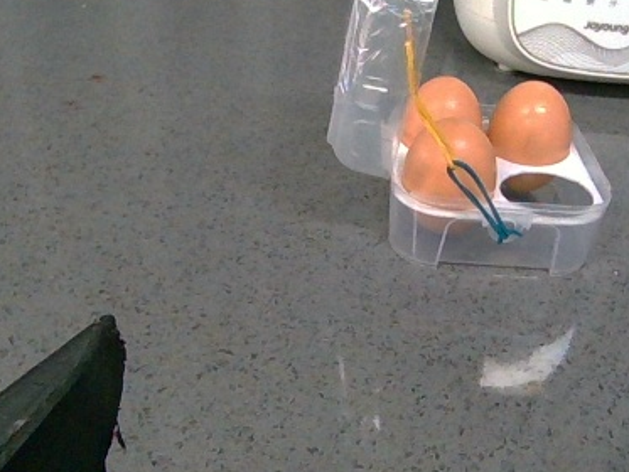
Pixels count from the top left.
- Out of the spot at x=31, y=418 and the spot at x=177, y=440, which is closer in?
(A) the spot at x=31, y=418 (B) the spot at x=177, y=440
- (A)
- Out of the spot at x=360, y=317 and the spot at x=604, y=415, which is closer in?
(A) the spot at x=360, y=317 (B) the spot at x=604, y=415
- (B)
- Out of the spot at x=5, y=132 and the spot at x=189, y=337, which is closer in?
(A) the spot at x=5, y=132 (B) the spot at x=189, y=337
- (B)
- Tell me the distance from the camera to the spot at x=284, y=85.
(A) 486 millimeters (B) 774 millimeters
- (A)
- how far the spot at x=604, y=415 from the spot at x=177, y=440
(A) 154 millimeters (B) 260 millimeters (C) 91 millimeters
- (A)
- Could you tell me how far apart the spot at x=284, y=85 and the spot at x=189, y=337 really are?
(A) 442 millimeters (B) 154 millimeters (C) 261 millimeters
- (C)
